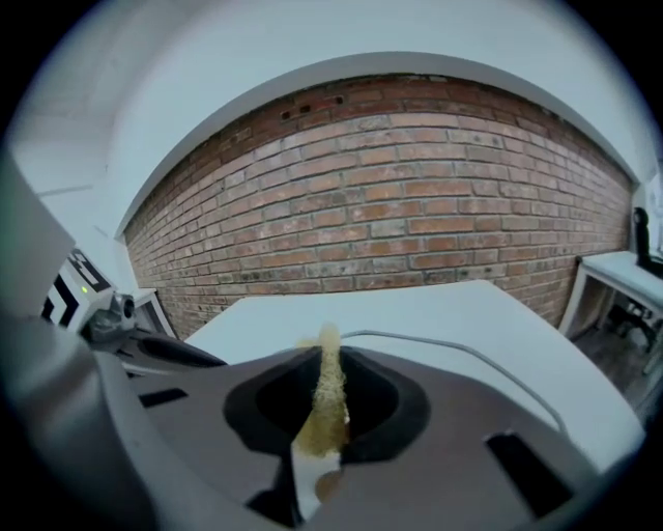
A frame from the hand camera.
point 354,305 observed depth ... 38.7 centimetres
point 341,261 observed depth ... 53.4 centimetres
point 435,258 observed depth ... 46.9 centimetres
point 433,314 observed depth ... 29.0 centimetres
